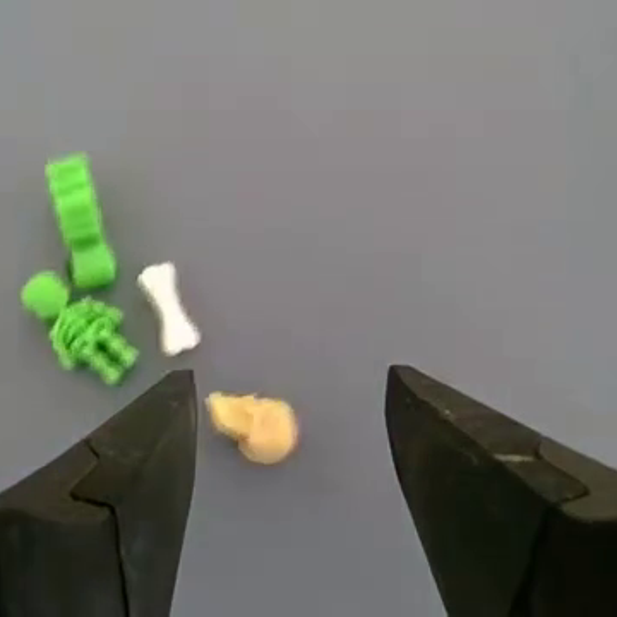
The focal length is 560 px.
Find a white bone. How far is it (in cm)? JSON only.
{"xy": [180, 336], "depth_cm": 15.0}
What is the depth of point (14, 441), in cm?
14.6
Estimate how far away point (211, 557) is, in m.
0.14
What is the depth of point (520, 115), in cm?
18.1
